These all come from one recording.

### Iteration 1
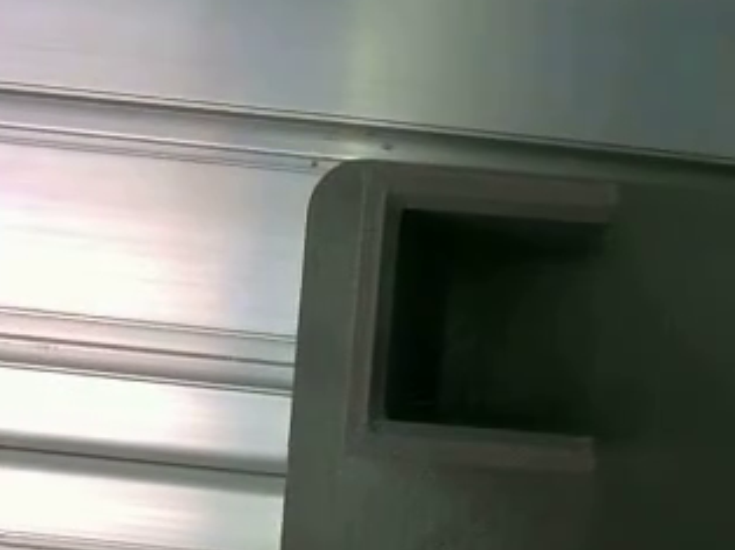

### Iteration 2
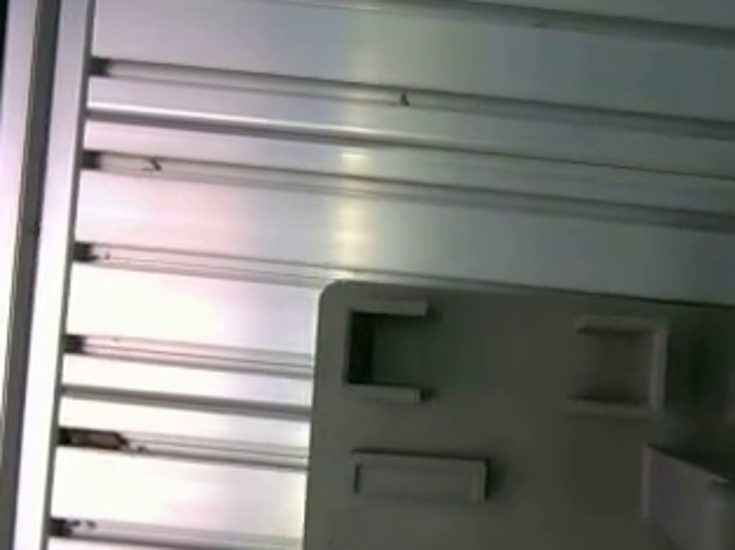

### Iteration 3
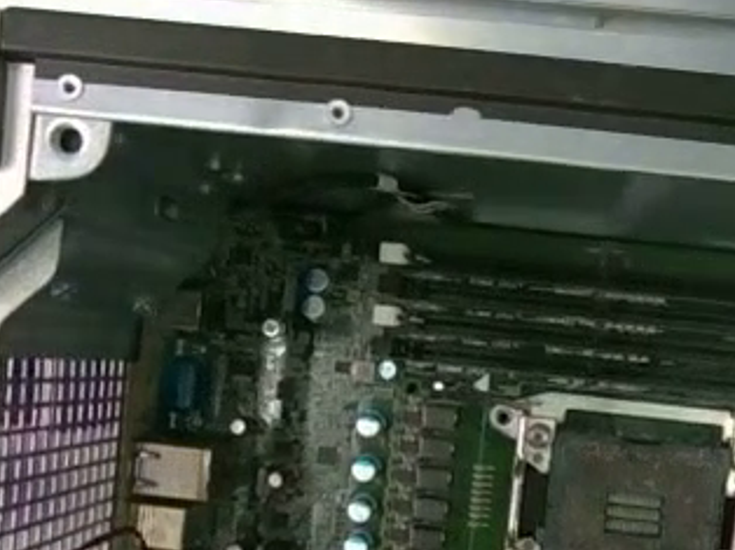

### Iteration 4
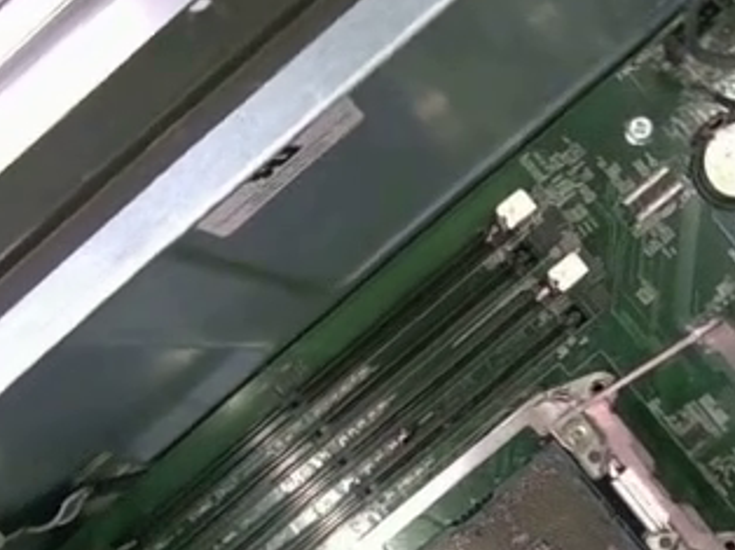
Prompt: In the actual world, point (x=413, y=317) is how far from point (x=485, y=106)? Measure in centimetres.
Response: 7.2

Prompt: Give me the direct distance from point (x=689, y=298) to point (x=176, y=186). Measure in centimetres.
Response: 17.1

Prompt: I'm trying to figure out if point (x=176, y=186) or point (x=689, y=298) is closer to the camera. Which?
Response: point (x=176, y=186)

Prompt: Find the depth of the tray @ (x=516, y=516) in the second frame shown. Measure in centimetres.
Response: 37.9

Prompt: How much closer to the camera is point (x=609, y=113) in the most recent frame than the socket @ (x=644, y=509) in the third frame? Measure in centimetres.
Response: 4.9

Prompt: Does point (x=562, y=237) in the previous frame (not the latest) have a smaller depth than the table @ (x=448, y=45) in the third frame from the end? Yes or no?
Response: yes

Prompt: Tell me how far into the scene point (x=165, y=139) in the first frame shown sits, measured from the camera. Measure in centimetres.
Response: 17.4

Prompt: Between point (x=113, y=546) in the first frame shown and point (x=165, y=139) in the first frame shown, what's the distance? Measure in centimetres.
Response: 7.3

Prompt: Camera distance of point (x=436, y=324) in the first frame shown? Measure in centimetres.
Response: 15.8

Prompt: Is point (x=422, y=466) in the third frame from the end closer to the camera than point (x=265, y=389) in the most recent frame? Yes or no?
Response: no

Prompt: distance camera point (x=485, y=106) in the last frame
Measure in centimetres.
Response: 19.9

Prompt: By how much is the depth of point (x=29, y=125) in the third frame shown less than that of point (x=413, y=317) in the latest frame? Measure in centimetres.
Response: 6.8

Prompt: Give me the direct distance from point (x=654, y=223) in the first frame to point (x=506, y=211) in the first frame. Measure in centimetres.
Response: 4.1

